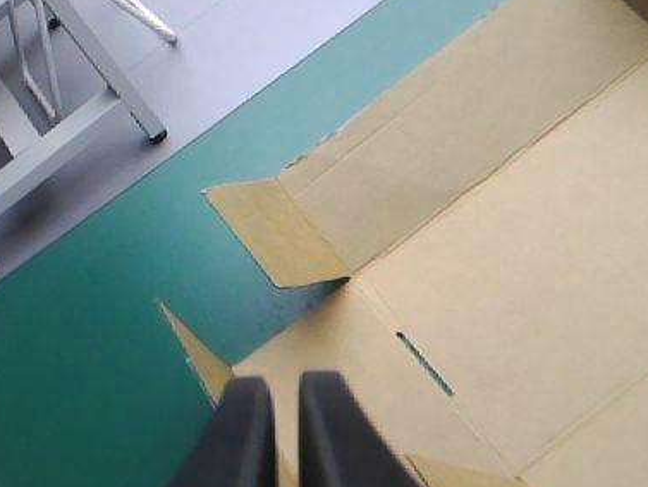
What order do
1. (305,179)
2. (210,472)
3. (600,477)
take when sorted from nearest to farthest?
(210,472)
(600,477)
(305,179)

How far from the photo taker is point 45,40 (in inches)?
94.78

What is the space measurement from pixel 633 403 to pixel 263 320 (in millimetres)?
245

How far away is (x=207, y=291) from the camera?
2.082 feet

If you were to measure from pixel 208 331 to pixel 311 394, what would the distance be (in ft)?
1.68

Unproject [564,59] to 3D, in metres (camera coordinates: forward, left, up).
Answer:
(0.600, -0.166, 0.128)

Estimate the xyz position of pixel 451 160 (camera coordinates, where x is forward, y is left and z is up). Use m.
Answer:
(0.594, -0.088, 0.057)

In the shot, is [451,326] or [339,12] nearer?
[451,326]

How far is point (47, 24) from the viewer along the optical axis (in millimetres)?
2611

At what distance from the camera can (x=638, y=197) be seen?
535 millimetres

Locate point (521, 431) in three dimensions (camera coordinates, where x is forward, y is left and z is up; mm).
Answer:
(477, -107, -102)

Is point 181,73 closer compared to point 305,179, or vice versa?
point 305,179

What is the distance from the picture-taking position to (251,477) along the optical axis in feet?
0.29

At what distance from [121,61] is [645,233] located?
7.086 ft

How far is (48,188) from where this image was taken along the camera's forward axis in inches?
87.82

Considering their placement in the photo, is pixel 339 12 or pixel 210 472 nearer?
pixel 210 472

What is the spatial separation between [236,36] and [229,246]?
5.732 ft

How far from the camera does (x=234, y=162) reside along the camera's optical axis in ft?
2.33

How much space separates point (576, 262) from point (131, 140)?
1827 mm

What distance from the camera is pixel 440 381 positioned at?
1.690 feet

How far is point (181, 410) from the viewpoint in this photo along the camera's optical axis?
577 mm

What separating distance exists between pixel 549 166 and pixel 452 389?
0.17 meters

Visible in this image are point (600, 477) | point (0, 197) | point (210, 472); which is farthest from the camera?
point (0, 197)
